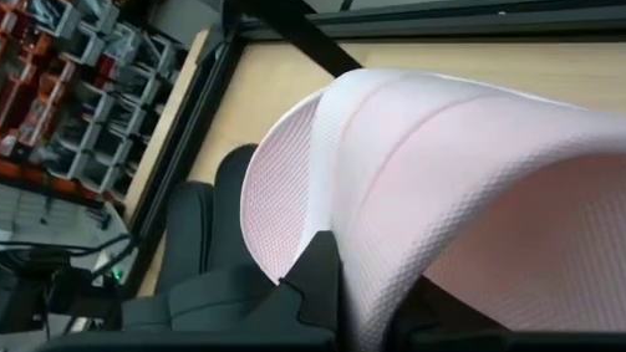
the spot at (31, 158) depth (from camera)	182 cm.
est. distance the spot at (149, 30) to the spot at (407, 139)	216 cm.
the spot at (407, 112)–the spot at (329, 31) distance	28 cm.
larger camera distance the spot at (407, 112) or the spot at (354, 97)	The spot at (354, 97).
